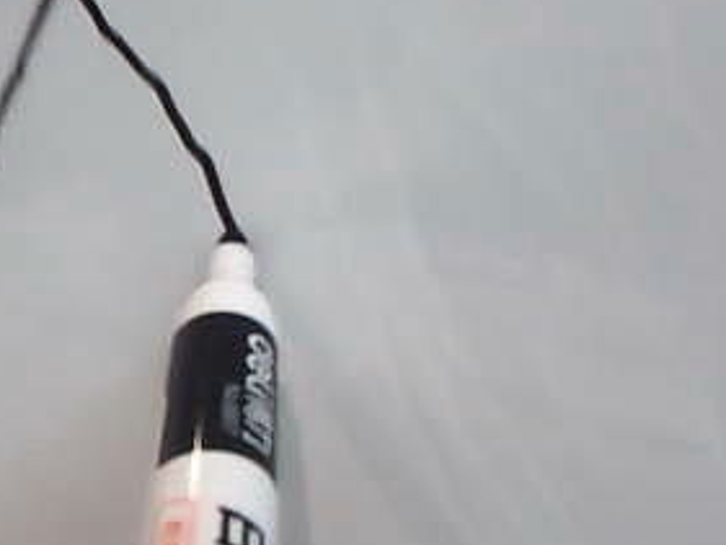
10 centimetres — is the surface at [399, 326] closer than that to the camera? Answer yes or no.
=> no
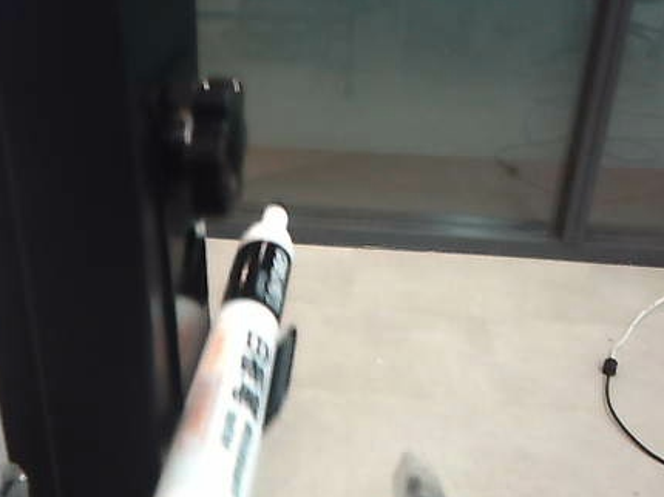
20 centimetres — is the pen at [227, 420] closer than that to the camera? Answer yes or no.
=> yes
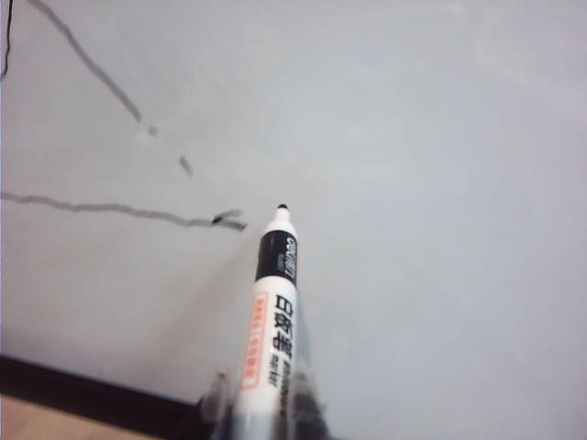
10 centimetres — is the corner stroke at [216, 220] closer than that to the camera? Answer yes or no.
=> no
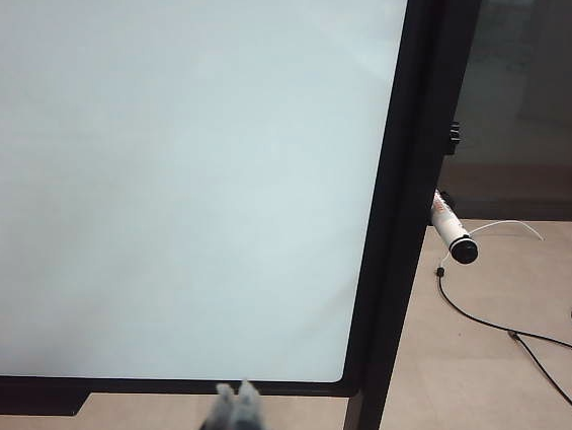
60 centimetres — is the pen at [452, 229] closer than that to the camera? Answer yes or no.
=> yes
